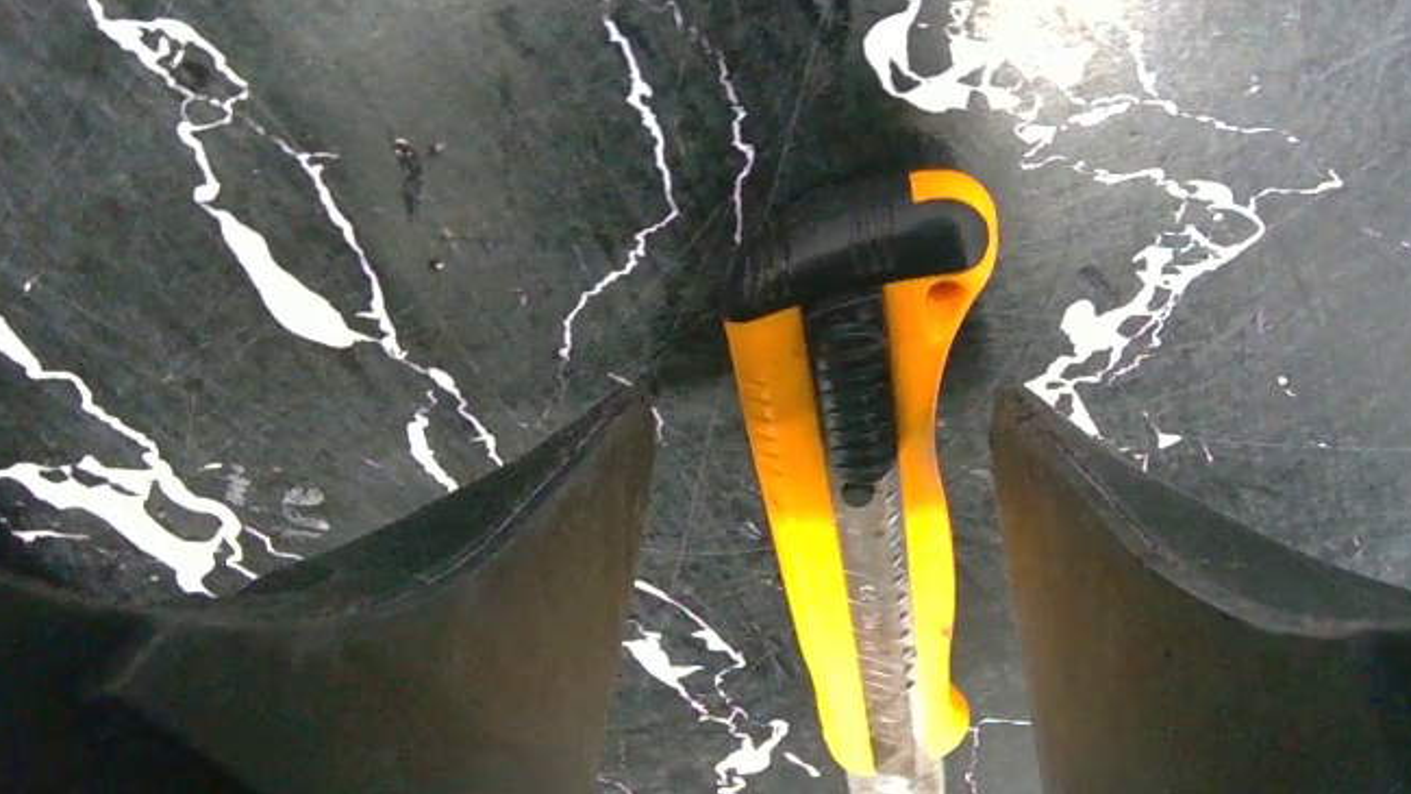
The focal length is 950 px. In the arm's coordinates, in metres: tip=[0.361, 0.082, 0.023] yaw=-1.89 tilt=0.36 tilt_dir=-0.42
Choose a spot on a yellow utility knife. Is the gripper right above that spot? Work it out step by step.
Yellow utility knife: pixel (859, 279)
Going straight down, the gripper lands at: (782, 395)
Offset right in the picture ≈ 0.012 m
Offset up in the picture ≈ 0.025 m
Picture right, in the arm's axes = (cos(yaw), sin(yaw)) = (cos(-1.89), sin(-1.89)) = (-0.314, -0.949)
Picture up, in the arm's axes = (-sin(yaw), cos(yaw)) = (0.949, -0.314)
Move = offset right × picture right + offset up × picture up = 0.012 × (-0.314, -0.949) + 0.025 × (0.949, -0.314) = (0.020, -0.019) m
New position = tip + move = (0.361, 0.082) + (0.020, -0.019) = (0.381, 0.063) m
Length of the move = √(0.020² + (-0.019)²) = 0.028 m
Lined up (within 0.02 m)? 0.028 ≥ 0.02, so no
